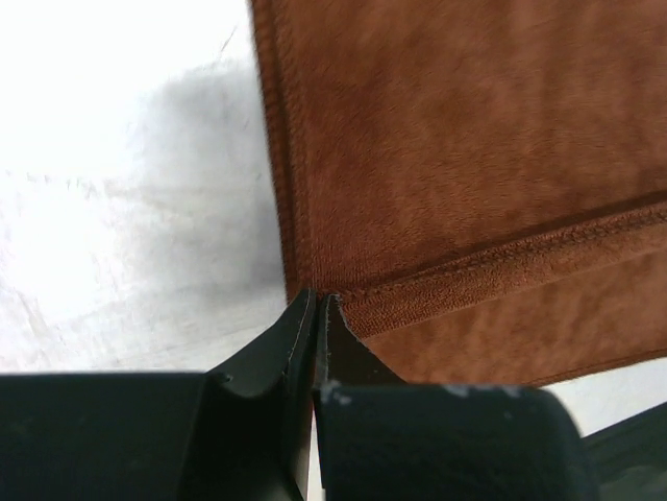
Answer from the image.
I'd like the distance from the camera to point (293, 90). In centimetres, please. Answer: 15.7
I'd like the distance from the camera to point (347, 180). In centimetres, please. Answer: 16.8
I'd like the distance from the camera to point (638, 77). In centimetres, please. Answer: 18.1
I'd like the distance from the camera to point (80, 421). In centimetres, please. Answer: 3.1
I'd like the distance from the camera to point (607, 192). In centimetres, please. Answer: 19.3
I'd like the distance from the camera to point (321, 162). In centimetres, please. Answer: 16.5
